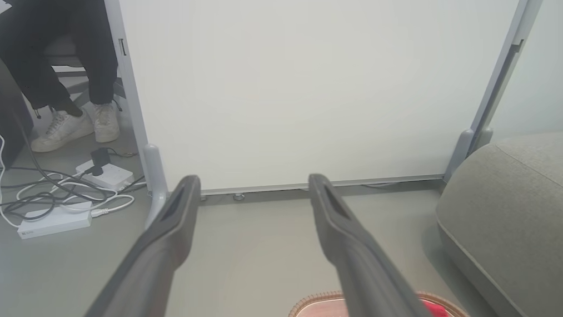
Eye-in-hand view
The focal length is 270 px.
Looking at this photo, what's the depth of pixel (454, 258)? Depth: 65.5 centimeters.
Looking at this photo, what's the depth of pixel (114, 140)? Depth: 123.6 centimeters.
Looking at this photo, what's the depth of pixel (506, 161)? Depth: 54.1 centimeters.
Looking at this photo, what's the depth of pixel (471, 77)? Depth: 77.4 centimeters.
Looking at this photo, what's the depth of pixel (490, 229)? Depth: 54.8 centimeters.
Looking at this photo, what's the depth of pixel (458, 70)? Depth: 75.4 centimeters.
